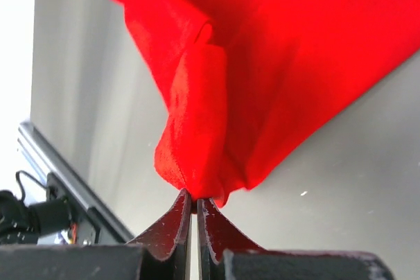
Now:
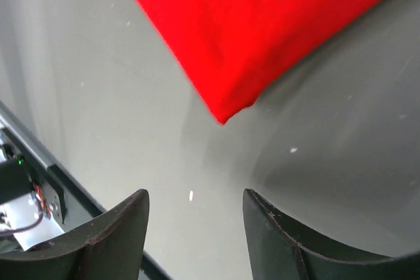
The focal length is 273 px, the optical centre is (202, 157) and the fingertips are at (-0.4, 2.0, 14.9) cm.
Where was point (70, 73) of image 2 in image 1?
[141, 136]
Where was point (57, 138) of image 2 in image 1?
[110, 182]
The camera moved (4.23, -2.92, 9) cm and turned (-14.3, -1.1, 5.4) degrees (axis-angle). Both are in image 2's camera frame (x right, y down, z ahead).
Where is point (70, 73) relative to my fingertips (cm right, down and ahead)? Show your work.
Same point in image 1: (141, 136)
Lens distortion: small
Corrected for the turn = (141, 136) rotated by (14.3, 1.1, -5.4) degrees = (139, 71)
Shift in x = 139 - 70 = 69 px
Pixels from centre = 139 - 202 = -63 px
Depth = (focal length * move right - pixels from centre * move ahead) / shift = (273 * 4.23 - (-63) * 9) / 69 = (1154.79 - (-567)) / 69 = 1721.79 / 69 = 25.0 cm
Right of the camera ≈ -12.2 cm
Down from the camera ≈ -7.7 cm
Offset = (right, down, depth) - fingertips = (-12.2, -7.7, 25.0) - (-0.4, 2.0, 14.9) = (-11.8, -9.7, 10.1) cm
Is that point where the fingertips would close? no
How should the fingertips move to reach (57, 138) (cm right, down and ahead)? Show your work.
Same point in image 1: (110, 182)
Lens distortion: small
Corrected for the turn = (110, 182) rotated by (14.3, 1.1, -5.4) degrees = (115, 122)
Shift in x = 115 - 57 = 58 px
Pixels from centre = 115 - 202 = -87 px
Depth = (focal length * move right - pixels from centre * move ahead) / shift = (273 * 4.23 - (-87) * 9) / 58 = (1154.79 - (-783)) / 58 = 1937.79 / 58 = 33.4 cm
Right of the camera ≈ -18.0 cm
Down from the camera ≈ -2.4 cm
Offset = (right, down, depth) - fingertips = (-18.0, -2.4, 33.4) - (-0.4, 2.0, 14.9) = (-17.6, -4.4, 18.5) cm
Is that point where the fingertips would close? no
